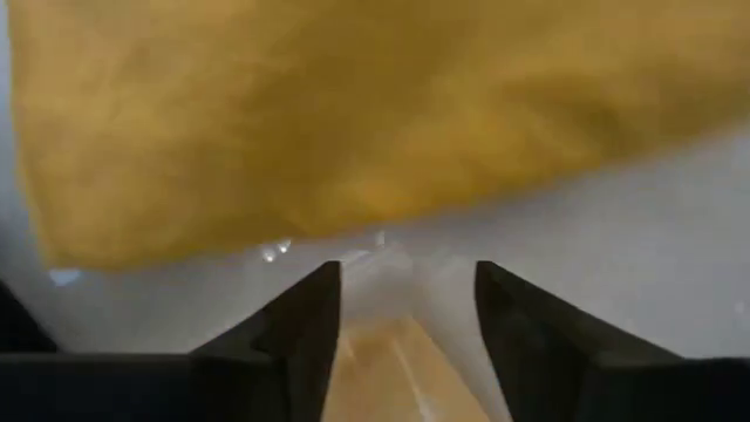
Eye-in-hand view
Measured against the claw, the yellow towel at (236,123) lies left.
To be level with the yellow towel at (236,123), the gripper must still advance 0.059 m.
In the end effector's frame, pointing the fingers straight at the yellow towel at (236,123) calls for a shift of 0.067 m to the left and 0.038 m up.
